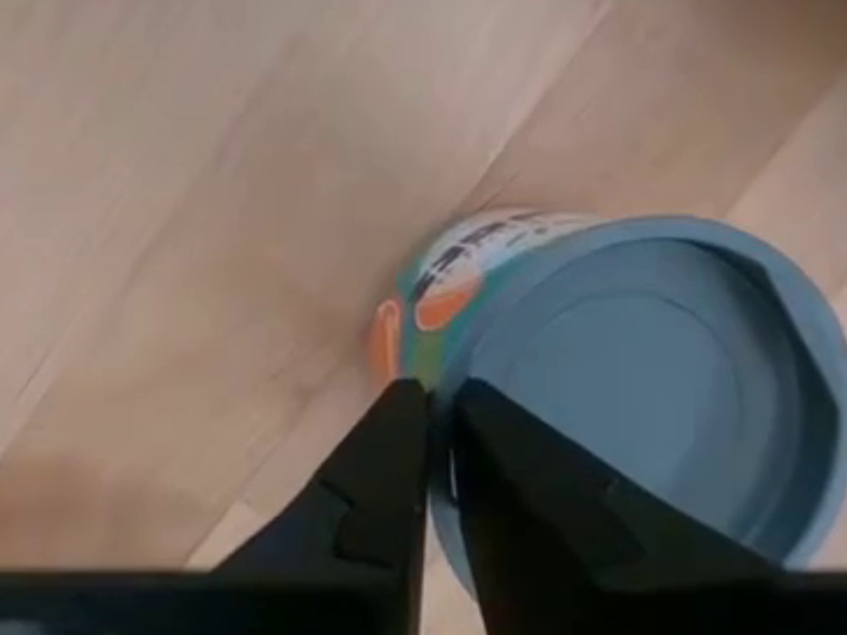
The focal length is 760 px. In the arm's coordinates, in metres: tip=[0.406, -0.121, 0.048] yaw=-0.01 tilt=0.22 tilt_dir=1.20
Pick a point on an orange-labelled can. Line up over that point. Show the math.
Orange-labelled can: pixel (662, 387)
Going straight down, the gripper lands at: (396, 363)
Error right in the image ≈ 0.038 m
Error up in the image ≈ 0.004 m
Image right, in the arm's axes = (cos(yaw), sin(yaw)) = (cos(-0.01), sin(-0.01)) = (1.000, -0.010)
Image up, in the arm's axes = (-sin(yaw), cos(yaw)) = (0.010, 1.000)
Move = error right × image right + error up × image up = 0.038 × (1.000, -0.010) + 0.004 × (0.010, 1.000) = (0.038, 0.004) m
Target = tip + move = (0.406, -0.121) + (0.038, 0.004) = (0.444, -0.117) m
Length of the move = √(0.038² + 0.004²) = 0.038 m
Lined up before the move (within 0.02 m)? 0.038 ≥ 0.02, so no
